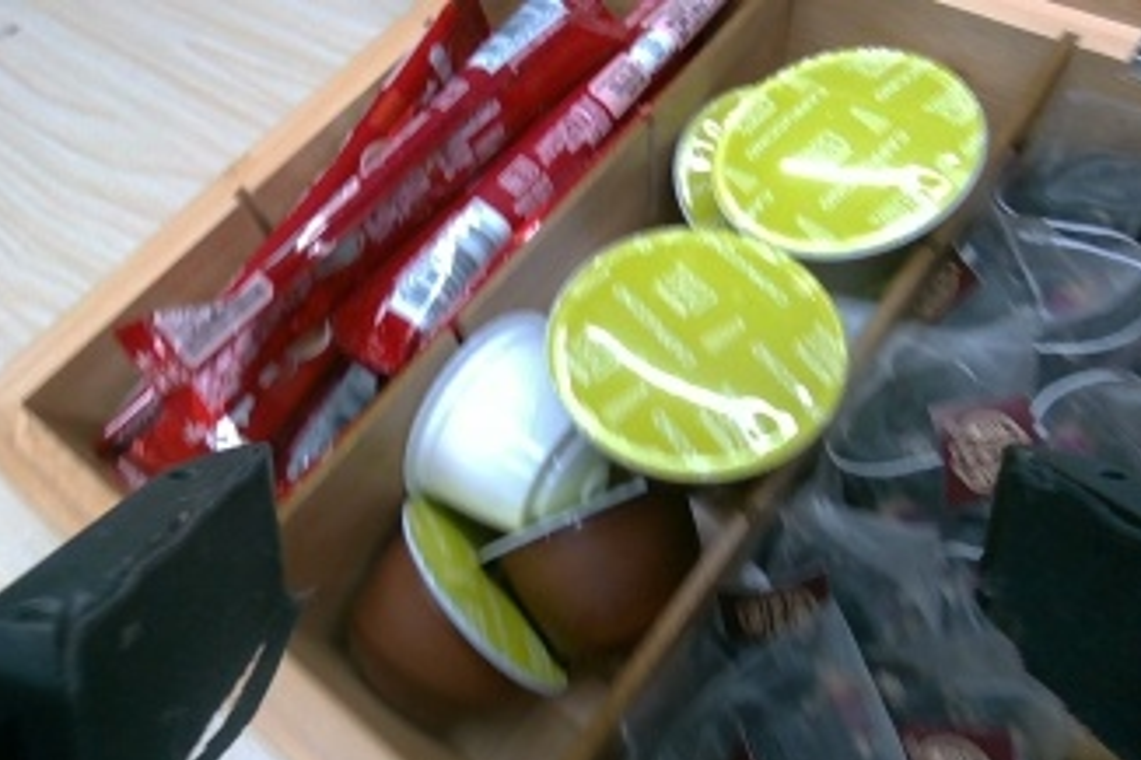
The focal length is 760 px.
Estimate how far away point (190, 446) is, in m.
0.170
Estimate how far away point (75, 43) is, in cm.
34.8
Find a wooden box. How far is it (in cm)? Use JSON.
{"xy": [29, 408], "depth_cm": 16.4}
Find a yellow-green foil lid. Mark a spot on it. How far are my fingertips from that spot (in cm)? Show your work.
Where the fingertips would meet: at (622, 464), depth ≈ 11.2 cm
Yellow-green foil lid: at (694, 323), depth ≈ 13.8 cm
Forward = object depth − fingertip depth = 13.8 − 11.2 = 2.6 cm
Right of the fingertips ≈ 1.5 cm
Down from the fingertips ≈ -2.4 cm
Straight-line distance = √(forward² + right² + down²) = √(2.6² + 1.5² + (-2.4)²) = 3.8 cm
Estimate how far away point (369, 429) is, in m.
0.154
